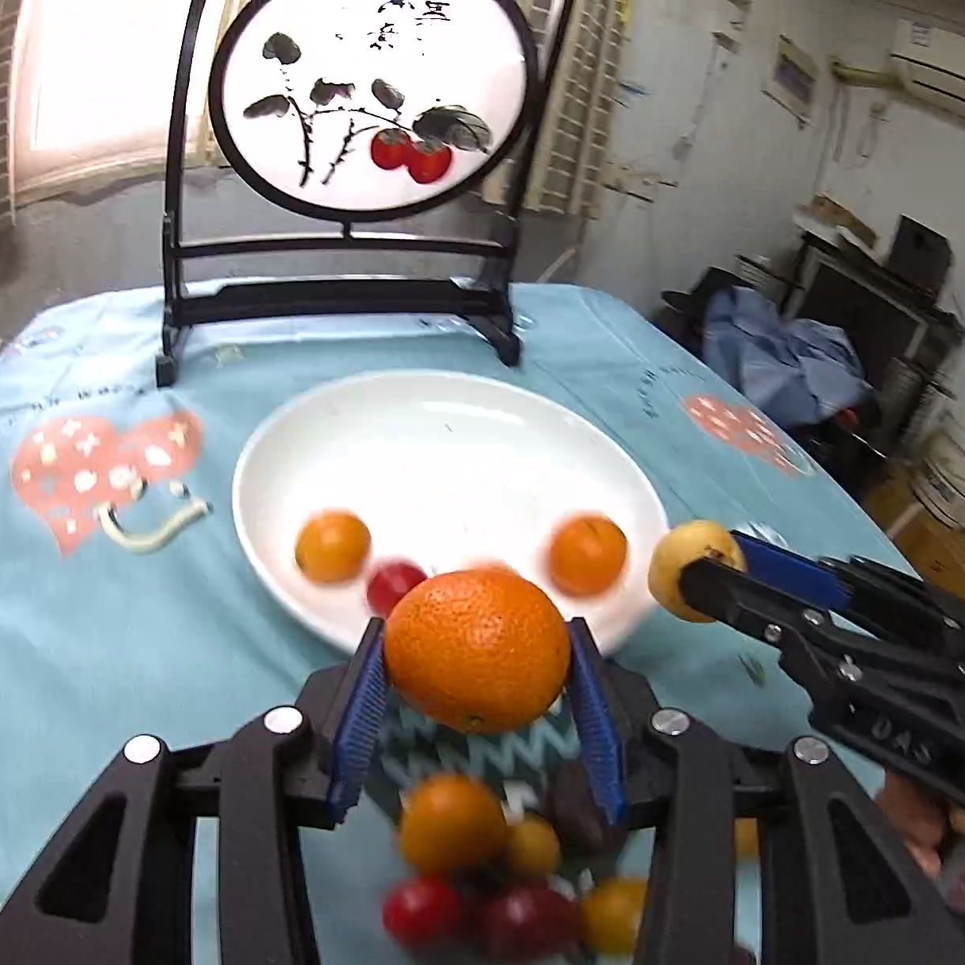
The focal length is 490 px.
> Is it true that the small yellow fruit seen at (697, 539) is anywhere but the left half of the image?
yes
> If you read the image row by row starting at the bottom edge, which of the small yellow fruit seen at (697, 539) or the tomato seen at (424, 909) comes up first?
the tomato
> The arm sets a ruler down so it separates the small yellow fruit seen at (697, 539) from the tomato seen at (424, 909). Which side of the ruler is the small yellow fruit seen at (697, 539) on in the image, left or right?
right
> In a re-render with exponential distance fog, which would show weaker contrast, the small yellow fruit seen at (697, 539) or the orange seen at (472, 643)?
the small yellow fruit
